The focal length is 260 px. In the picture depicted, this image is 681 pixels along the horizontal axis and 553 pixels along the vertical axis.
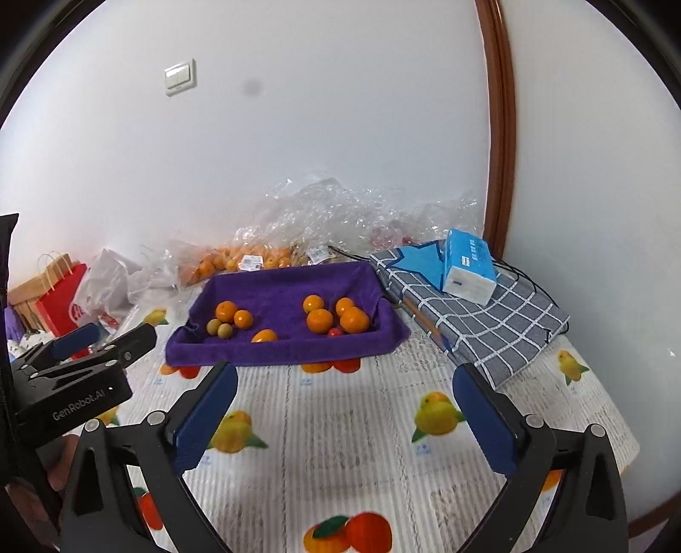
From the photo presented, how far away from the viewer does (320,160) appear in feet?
1.867

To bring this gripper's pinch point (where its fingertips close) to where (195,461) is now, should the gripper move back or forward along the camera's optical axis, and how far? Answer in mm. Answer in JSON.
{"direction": "back", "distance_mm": 64}

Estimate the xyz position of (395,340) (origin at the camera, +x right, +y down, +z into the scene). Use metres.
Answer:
(0.071, 0.072, 0.364)

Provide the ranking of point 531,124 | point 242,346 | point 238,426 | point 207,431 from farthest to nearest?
point 531,124, point 242,346, point 238,426, point 207,431

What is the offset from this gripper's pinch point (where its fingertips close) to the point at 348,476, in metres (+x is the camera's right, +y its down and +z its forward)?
(0.002, 0.156, 0.091)

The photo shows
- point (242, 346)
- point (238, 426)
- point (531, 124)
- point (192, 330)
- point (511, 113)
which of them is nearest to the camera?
point (238, 426)

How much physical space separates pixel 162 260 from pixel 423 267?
1.698ft

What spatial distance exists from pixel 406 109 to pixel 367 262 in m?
0.395

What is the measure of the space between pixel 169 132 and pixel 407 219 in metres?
0.657

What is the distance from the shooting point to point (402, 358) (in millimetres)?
353

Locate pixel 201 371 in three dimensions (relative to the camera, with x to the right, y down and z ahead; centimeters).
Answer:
(-22.0, 12.6, 34.6)

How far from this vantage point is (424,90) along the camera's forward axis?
482 millimetres

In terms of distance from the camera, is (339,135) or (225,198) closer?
(339,135)

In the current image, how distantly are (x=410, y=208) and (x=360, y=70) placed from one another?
0.375 meters

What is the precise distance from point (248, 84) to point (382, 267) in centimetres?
52.8

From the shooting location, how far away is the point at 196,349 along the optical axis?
1.119 feet

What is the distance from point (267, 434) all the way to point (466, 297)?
1.220 feet

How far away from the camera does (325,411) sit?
29.3 centimetres

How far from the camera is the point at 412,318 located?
41.3 cm

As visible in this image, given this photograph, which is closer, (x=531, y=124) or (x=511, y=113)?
(x=531, y=124)

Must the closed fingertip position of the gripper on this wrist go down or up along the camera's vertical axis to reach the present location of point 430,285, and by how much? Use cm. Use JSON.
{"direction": "up", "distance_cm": 4.4}

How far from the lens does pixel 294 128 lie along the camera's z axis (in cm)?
52.1

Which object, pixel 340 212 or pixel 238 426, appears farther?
pixel 340 212

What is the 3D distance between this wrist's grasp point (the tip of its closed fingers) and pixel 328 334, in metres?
0.250

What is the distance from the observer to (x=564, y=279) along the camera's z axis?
44.4cm

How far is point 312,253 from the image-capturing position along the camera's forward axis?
0.559 m

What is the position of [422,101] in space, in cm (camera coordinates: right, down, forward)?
(18.7, -45.8, 49.9)
